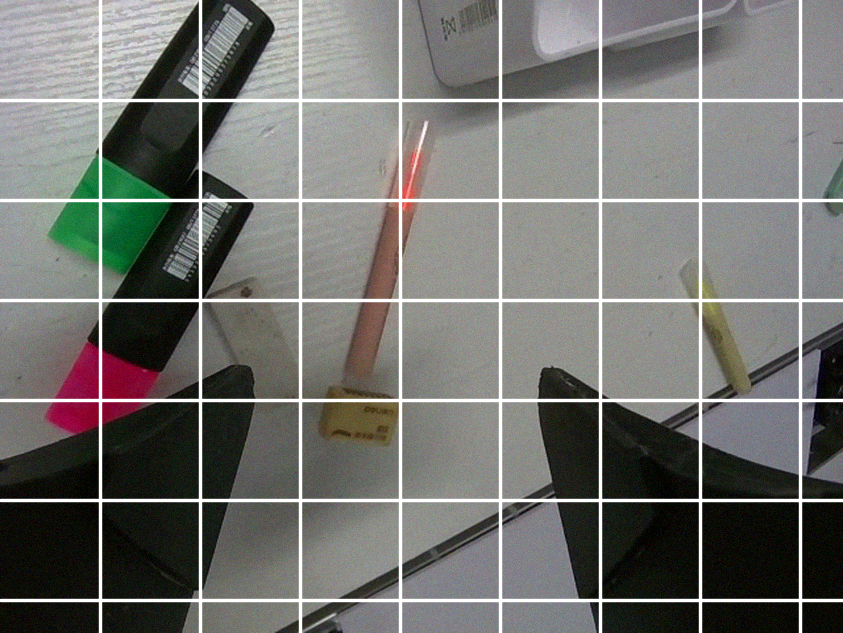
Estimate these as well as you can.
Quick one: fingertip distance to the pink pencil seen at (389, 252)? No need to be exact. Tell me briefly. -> The separation between the fingertips and the pink pencil seen at (389, 252) measures 3 in.
